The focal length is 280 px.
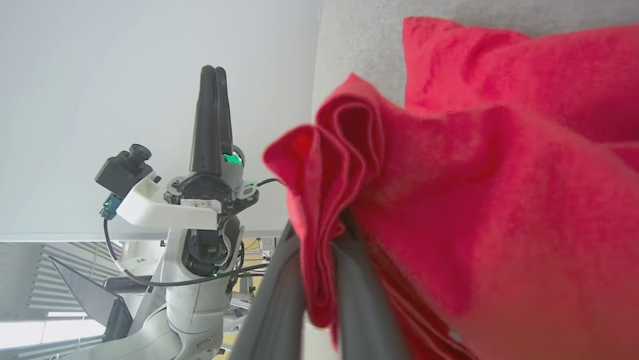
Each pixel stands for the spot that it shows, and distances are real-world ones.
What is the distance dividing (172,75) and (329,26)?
1.124 ft

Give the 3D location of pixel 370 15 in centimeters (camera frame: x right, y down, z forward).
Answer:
(5.0, -15.9, 26.5)

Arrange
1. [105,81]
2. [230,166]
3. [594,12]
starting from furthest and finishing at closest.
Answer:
[105,81] > [230,166] > [594,12]

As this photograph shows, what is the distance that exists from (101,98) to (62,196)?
20.5 cm

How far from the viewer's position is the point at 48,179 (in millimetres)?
512

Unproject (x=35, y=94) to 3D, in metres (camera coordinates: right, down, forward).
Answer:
(-0.545, -0.164, 0.499)

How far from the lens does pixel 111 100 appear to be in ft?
1.680

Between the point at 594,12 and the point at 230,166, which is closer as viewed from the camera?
the point at 594,12

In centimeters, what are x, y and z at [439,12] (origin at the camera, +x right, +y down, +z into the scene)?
(7.8, -10.9, 17.6)

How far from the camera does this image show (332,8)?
382 millimetres

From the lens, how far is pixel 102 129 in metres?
0.516

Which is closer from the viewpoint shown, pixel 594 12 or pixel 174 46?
pixel 594 12

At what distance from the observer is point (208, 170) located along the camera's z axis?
0.220m

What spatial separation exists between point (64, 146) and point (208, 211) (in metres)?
0.509

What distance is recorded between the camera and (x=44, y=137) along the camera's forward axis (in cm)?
50.6

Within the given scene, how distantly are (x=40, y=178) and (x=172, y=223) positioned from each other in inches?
20.73

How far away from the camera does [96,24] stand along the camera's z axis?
49.6 cm

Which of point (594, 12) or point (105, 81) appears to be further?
point (105, 81)

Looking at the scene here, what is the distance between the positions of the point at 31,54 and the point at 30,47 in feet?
0.041

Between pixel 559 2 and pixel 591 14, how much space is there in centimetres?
1.5

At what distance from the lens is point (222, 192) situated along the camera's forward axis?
0.739 feet

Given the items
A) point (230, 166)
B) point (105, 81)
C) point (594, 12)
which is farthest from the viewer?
point (105, 81)

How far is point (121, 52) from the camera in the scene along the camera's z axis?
0.509 m
